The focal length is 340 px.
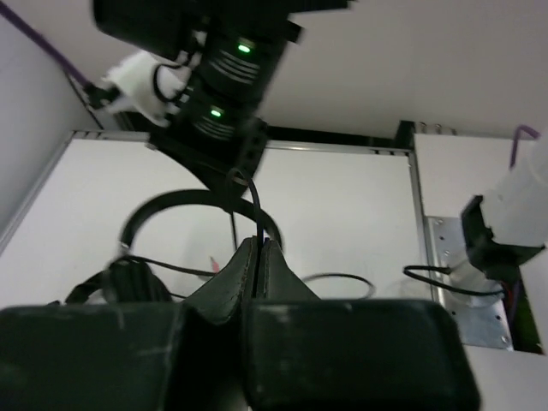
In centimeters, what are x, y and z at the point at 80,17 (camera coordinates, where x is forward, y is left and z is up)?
(65.0, 38.5, 36.9)

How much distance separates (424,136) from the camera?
2.187 feet

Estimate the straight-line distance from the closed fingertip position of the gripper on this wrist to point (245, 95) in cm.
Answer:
13.9

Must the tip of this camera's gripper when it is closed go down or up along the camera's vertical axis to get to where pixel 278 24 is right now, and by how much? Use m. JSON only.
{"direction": "up", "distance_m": 0.121}

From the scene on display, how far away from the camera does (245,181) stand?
30.4 cm

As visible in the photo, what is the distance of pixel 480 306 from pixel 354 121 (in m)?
0.433

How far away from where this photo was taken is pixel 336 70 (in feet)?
2.101

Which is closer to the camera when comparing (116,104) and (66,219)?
(116,104)

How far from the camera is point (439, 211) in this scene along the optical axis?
56.8 centimetres

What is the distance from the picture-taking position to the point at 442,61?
58.4 centimetres

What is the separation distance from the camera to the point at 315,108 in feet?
2.365

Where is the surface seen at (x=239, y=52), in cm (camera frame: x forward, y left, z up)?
(21.7, 2.5, 9.9)

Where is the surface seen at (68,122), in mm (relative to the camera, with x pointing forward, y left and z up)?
(785, 492, 198)

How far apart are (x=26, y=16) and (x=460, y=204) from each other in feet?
2.965

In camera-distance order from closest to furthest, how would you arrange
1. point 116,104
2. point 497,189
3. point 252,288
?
point 252,288 → point 116,104 → point 497,189

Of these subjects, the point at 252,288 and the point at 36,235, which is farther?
the point at 36,235

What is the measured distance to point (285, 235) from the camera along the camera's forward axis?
564mm

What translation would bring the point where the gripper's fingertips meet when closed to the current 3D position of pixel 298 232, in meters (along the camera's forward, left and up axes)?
(0.417, -0.042, -0.026)

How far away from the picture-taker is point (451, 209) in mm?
570

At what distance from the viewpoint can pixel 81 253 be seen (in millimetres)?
561

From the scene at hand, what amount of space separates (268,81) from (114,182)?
50.8 cm

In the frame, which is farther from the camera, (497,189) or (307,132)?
(307,132)

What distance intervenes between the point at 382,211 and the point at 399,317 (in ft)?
1.883

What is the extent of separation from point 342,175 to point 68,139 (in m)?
0.599

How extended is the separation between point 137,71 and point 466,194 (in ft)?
1.814

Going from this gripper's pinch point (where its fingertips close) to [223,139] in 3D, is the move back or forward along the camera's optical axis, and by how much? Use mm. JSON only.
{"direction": "forward", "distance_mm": 131}

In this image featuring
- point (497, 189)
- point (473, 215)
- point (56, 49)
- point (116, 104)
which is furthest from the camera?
point (56, 49)
